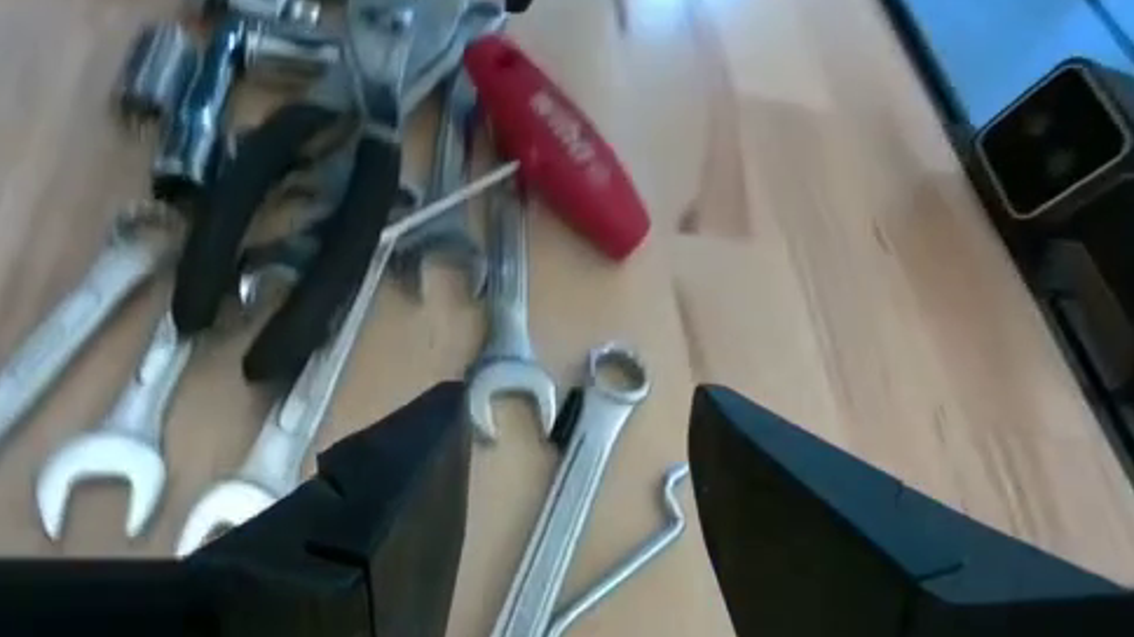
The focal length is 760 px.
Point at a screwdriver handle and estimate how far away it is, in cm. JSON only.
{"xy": [558, 144], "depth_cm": 21.4}
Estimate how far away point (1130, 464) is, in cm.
23.0
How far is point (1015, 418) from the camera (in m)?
0.23
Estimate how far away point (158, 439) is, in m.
0.16
